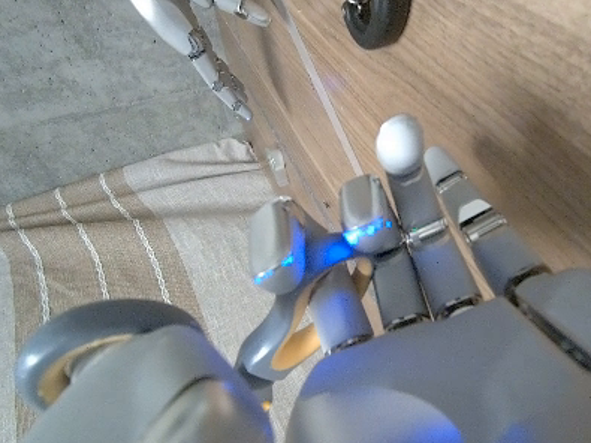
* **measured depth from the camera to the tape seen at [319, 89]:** 391 mm
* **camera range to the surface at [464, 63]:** 172 mm
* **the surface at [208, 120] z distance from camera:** 1086 mm
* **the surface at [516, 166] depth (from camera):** 156 mm
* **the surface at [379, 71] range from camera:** 257 mm
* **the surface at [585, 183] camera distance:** 124 mm
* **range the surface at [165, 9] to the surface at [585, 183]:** 438 mm
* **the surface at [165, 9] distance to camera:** 414 mm
